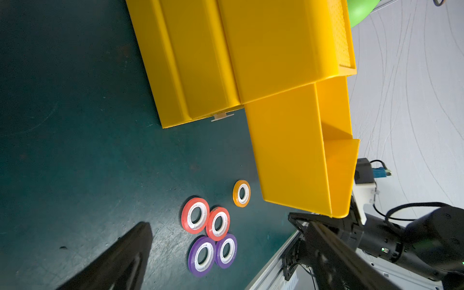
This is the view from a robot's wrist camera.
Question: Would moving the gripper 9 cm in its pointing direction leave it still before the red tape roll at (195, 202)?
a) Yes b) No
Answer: a) Yes

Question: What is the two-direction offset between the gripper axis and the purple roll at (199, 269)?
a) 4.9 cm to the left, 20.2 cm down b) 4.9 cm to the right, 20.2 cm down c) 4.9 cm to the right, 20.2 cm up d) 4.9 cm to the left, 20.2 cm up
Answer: a) 4.9 cm to the left, 20.2 cm down

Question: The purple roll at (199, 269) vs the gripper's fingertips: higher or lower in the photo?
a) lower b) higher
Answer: a) lower

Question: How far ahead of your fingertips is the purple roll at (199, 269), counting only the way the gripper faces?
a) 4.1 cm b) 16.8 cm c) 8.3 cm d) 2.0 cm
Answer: c) 8.3 cm

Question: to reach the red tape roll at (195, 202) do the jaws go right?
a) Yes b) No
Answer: b) No

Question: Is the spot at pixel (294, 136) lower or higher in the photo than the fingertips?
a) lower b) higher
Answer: b) higher

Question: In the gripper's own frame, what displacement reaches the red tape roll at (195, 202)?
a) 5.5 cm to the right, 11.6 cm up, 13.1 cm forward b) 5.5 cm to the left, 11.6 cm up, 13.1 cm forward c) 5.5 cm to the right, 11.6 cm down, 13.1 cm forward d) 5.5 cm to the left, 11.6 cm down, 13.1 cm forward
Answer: d) 5.5 cm to the left, 11.6 cm down, 13.1 cm forward

